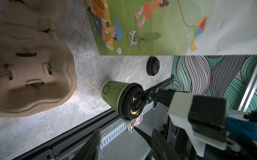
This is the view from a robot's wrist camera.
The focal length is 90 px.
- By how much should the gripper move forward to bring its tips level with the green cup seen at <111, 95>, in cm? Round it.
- 12 cm more.
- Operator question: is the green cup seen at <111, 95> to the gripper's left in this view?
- Yes
